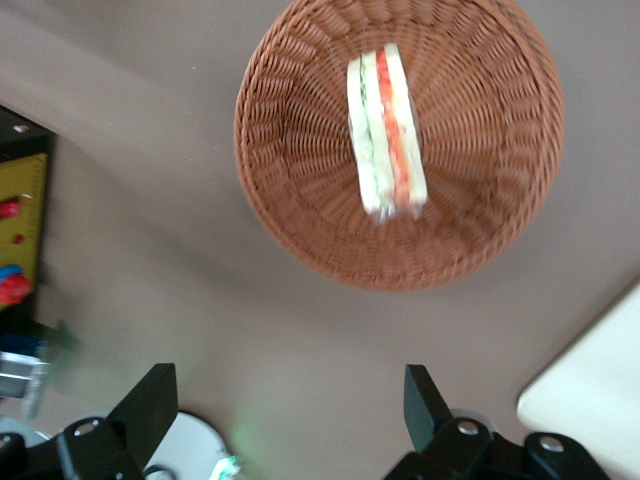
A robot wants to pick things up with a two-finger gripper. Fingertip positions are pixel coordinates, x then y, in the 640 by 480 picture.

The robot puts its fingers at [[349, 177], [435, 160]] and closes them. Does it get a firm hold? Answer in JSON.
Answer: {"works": true}

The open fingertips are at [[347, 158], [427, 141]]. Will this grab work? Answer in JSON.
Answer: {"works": true}

